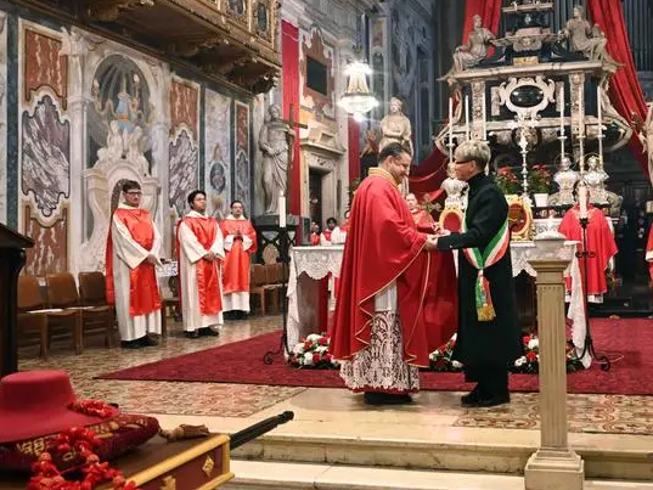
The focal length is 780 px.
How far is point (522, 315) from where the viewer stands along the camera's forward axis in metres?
7.86

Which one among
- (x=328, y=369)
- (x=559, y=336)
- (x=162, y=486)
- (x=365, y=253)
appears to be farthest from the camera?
(x=328, y=369)

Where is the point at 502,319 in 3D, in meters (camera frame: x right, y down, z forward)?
(1.08, 0.46, 4.72)

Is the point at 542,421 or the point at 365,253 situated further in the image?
the point at 365,253

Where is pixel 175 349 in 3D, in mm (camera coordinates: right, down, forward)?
(-1547, 1082, 8363)

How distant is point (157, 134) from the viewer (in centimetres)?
1123

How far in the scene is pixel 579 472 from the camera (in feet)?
11.6

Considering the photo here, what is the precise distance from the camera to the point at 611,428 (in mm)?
4195

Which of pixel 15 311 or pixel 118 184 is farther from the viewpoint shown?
pixel 118 184

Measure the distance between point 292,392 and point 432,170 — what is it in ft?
44.4

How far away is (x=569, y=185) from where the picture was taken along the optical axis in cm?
1263

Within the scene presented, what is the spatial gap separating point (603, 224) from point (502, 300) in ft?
20.8

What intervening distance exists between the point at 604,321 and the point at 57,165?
7026 mm

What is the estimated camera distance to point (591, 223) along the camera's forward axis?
10.2 meters

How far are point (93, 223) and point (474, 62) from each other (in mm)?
9625

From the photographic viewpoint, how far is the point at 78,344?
8334 millimetres

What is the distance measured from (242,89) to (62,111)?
15.1 ft

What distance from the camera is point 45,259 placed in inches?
360

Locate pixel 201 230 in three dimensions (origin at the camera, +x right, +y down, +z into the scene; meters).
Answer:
(-1.48, -0.18, 9.54)

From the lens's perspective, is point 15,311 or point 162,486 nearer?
point 162,486

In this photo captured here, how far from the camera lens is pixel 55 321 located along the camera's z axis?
8452 millimetres

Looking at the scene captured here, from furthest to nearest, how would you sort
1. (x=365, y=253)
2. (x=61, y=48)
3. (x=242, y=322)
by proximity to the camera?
1. (x=242, y=322)
2. (x=61, y=48)
3. (x=365, y=253)

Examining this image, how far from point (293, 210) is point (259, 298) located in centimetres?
247
